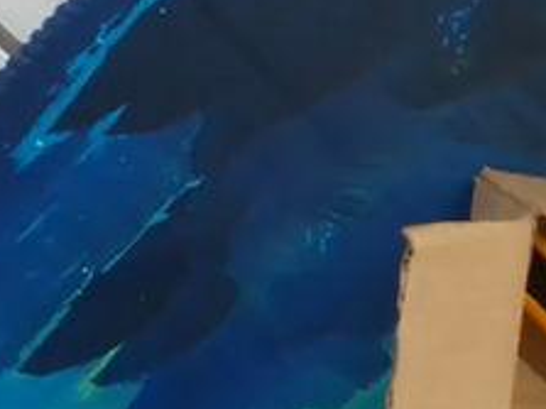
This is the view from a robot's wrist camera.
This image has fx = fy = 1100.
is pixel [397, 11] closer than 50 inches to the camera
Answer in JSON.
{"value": true}
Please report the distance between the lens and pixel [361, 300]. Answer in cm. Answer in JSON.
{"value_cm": 48.9}
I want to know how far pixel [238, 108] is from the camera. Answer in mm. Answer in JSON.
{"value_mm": 485}
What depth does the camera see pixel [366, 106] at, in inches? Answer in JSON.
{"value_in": 19.0}
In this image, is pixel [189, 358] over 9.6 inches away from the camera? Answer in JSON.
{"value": true}
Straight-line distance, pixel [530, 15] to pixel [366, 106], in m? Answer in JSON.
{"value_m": 0.081}
